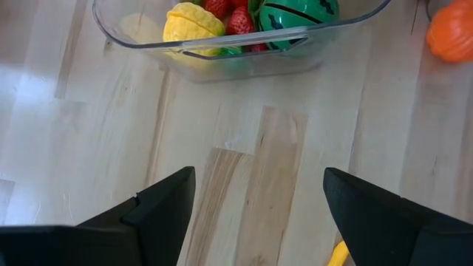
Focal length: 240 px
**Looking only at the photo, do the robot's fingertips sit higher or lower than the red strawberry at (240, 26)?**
lower

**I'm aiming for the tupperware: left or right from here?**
left

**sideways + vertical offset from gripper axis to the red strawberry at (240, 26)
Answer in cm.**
left 0.9 and up 7.3

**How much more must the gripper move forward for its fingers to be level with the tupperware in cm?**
17.8

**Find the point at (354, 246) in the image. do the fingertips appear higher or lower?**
higher

